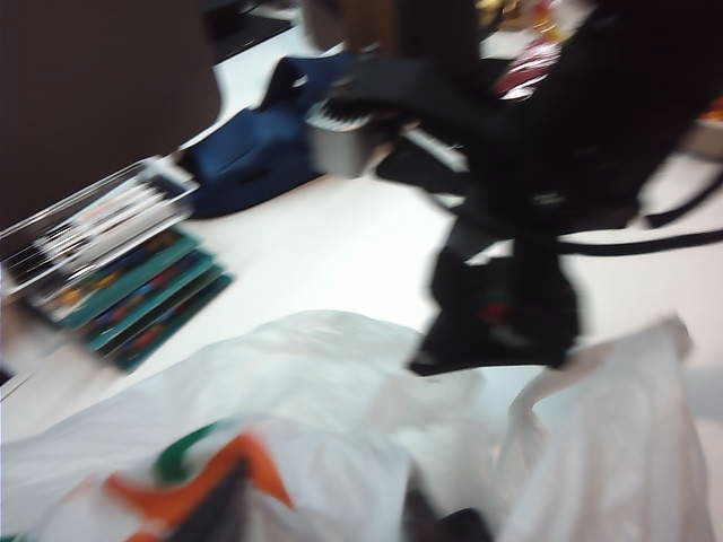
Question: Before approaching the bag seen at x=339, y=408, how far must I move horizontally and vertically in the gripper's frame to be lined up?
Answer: 16 millimeters left, then 186 millimeters down.

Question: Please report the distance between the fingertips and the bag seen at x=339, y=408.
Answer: 283 millimeters.

